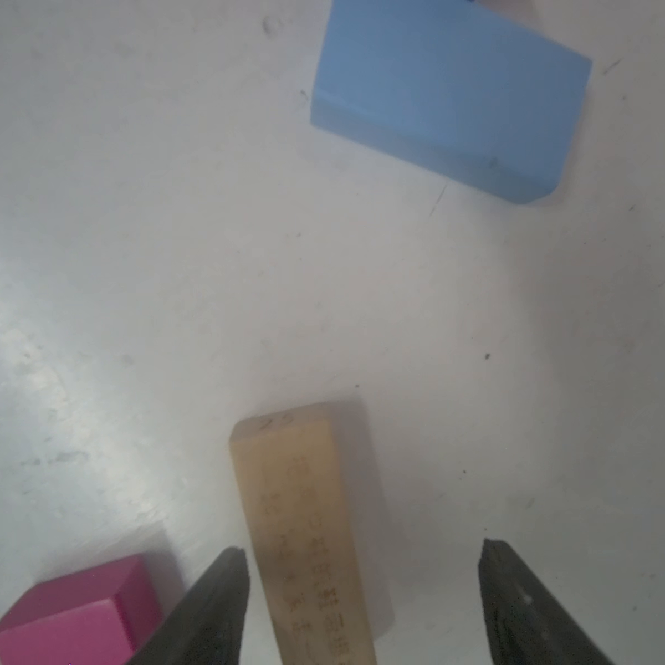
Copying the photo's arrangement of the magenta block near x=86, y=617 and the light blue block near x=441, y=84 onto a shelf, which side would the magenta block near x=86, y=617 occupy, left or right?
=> left
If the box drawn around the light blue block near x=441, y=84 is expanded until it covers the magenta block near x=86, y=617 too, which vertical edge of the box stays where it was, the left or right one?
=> right
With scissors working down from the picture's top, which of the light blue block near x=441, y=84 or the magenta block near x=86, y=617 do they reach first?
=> the light blue block
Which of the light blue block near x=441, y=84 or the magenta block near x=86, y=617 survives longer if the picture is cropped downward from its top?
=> the magenta block
